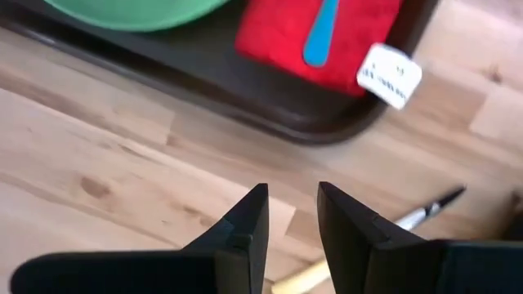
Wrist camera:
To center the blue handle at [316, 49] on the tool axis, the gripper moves 31 millimetres right and 55 millimetres up.
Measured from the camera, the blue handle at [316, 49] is 220 millimetres away.
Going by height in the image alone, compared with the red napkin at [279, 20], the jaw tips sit lower.
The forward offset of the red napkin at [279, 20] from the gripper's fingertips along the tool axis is 146 millimetres.
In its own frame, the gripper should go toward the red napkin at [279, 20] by 0 millimetres left and 78 millimetres up.
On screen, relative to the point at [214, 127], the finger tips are lower.
